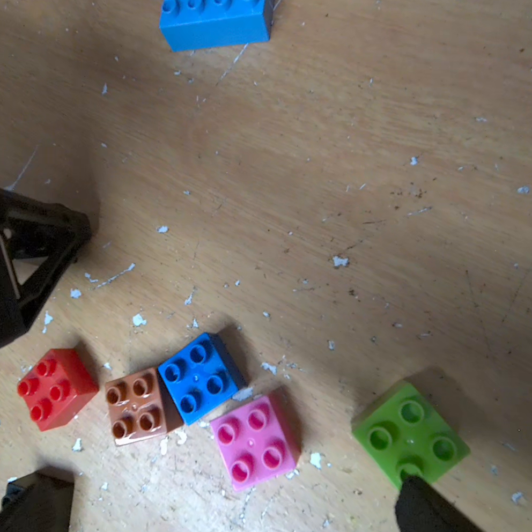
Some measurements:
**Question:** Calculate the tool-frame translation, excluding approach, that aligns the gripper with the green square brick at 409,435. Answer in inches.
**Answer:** 3.0 right, then 1.0 down

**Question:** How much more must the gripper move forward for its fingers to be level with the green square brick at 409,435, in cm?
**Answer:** 4.4

